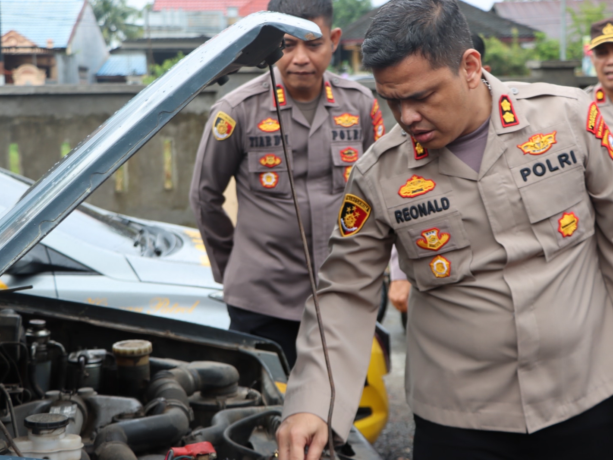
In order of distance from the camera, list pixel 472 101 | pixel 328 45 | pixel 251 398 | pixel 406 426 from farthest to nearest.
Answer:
1. pixel 406 426
2. pixel 328 45
3. pixel 251 398
4. pixel 472 101

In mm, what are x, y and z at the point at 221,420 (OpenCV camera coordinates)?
(-226, 506, 1832)

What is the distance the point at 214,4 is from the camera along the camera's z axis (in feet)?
93.4

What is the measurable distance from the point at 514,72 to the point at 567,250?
71.3ft

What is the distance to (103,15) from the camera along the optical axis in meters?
35.4

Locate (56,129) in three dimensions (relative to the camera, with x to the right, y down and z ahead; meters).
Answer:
(-2.57, -1.03, 7.09)

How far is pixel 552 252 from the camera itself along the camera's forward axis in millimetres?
1573

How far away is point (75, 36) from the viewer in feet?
94.2

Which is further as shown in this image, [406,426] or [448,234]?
[406,426]

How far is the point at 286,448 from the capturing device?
142 centimetres

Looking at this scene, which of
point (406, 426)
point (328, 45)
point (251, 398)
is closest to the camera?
point (251, 398)

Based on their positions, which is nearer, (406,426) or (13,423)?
(13,423)

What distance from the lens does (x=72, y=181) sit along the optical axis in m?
1.07

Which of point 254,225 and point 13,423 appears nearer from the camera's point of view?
point 13,423

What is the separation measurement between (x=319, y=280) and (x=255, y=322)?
1047 millimetres

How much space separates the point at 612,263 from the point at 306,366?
78 centimetres

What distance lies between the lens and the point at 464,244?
1.59 m

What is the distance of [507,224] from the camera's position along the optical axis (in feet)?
5.14

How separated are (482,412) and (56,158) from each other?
632 cm

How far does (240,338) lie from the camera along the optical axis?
7.68 feet

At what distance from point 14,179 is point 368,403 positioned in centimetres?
202

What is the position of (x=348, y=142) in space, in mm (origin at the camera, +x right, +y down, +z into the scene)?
(165, -344, 2715)

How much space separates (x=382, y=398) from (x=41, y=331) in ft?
4.55
